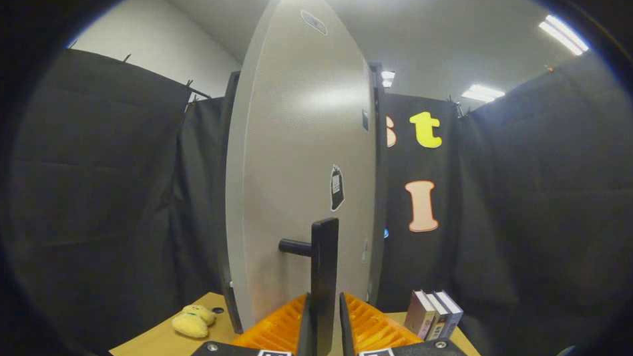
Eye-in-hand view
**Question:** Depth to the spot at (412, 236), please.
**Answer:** That's 109.1 cm.

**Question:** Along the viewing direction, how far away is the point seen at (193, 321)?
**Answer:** It's about 50.7 cm away.

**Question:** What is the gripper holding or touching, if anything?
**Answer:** The gripper is at the black handle on the grey panel, but it's not clear whether it is touching it.

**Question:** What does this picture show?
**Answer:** A gripper with orange fingers is in front of a tall grey door-like panel with a black handle, with dark curtains around it and yellow objects and books on a wooden surface behind.

